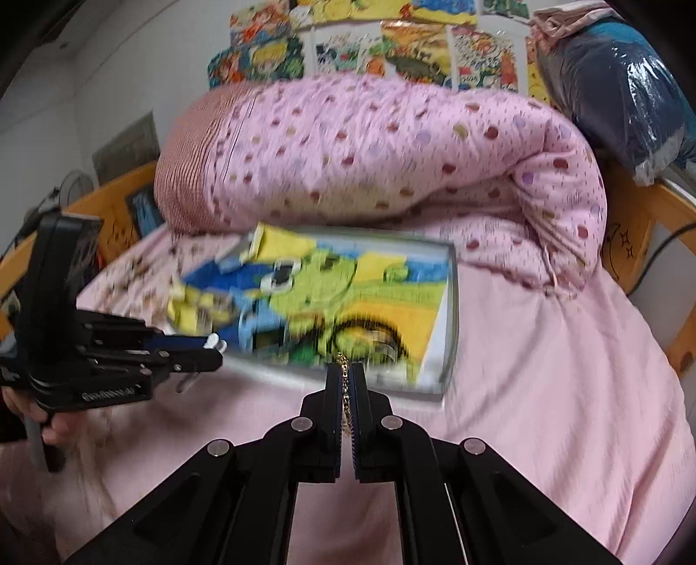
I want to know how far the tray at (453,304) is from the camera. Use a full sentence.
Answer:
The estimated depth of the tray at (453,304) from the camera is 28.3 centimeters.
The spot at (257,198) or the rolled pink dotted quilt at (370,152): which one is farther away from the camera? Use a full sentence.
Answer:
Between the spot at (257,198) and the rolled pink dotted quilt at (370,152), the object deeper in the scene is the spot at (257,198).
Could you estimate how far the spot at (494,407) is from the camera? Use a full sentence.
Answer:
The distance from the camera to the spot at (494,407) is 19.3 centimeters.
